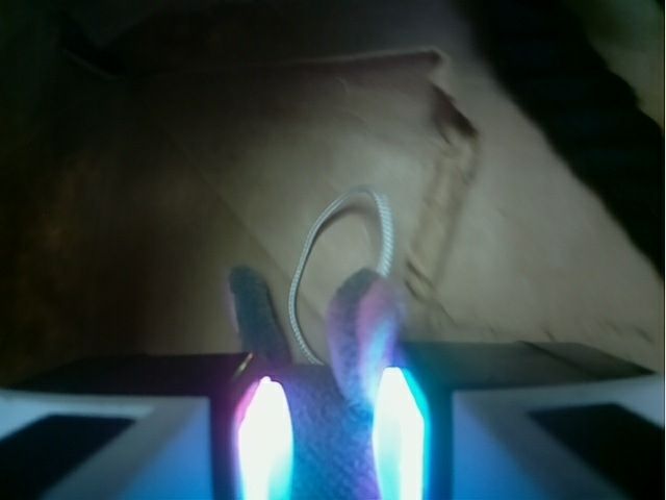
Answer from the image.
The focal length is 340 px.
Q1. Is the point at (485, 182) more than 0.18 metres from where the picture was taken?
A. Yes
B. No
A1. B

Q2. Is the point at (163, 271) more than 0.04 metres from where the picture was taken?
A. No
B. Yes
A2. B

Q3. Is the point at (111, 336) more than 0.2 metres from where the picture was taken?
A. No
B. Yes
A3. A

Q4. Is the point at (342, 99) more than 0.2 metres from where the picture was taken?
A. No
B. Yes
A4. A

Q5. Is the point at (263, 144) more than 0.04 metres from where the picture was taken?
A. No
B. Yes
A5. B

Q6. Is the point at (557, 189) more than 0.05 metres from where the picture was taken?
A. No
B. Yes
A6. B

